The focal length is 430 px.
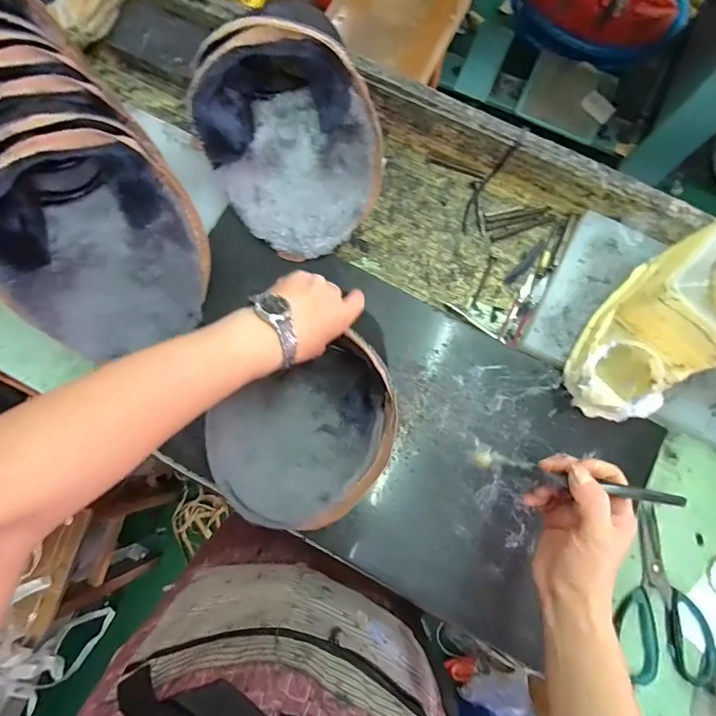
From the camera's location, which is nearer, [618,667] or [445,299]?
[618,667]

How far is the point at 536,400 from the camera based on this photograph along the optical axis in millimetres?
513

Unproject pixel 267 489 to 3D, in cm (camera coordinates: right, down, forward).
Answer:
(-9.9, 14.2, 46.3)

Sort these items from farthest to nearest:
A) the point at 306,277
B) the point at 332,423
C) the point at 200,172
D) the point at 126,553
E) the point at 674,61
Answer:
1. the point at 674,61
2. the point at 126,553
3. the point at 200,172
4. the point at 332,423
5. the point at 306,277

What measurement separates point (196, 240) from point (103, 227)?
9.6 cm

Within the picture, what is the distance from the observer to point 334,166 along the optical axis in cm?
52.3

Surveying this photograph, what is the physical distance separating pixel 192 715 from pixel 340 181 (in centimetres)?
51.9

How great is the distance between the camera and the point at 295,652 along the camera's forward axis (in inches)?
13.84

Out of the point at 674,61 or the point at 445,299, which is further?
the point at 674,61

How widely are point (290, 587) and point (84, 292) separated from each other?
404 millimetres

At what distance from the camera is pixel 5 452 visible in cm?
22.4

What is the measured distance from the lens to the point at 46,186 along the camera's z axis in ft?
1.552

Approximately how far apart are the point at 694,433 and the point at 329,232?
492 millimetres

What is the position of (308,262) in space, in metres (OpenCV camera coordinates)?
(-0.062, -0.119, 0.532)

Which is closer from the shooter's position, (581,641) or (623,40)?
(581,641)

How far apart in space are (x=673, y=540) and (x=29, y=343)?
825 mm

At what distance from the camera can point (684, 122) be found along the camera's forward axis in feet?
3.595

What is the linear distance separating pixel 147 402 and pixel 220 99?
0.408m

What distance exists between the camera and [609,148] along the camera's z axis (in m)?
1.359

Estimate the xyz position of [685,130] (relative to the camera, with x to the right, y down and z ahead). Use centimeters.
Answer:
(82.2, -57.4, 111.0)

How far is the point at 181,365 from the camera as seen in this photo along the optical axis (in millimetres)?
283

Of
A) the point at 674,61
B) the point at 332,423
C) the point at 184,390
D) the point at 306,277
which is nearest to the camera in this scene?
the point at 184,390

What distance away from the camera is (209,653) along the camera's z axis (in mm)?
352
